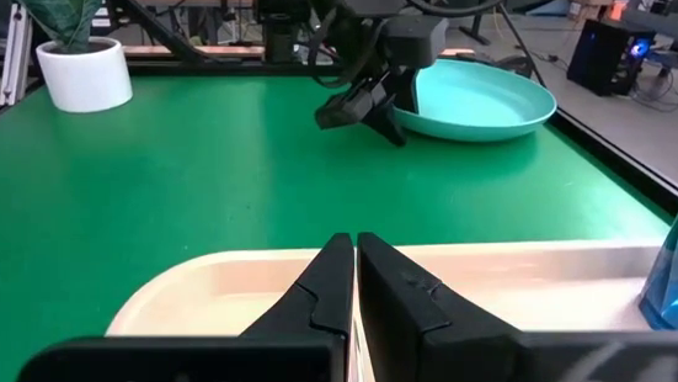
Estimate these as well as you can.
[INFO] 3D dist the spot at (288, 4) to the spot at (540, 99): 14.7 inches
[INFO] closer to camera (the spot at (521, 101) vs the spot at (554, 67)): the spot at (521, 101)
[INFO] 3D dist the spot at (564, 97) to the spot at (554, 286): 114.2 inches
[INFO] the spot at (540, 99) depth: 20.4 inches
[INFO] lens-to-spot at (288, 4) distance: 23.2 inches
[INFO] viewer distance to the spot at (564, 97): 108.3 inches
[INFO] farther object (the spot at (554, 286) | the spot at (676, 118)): the spot at (676, 118)
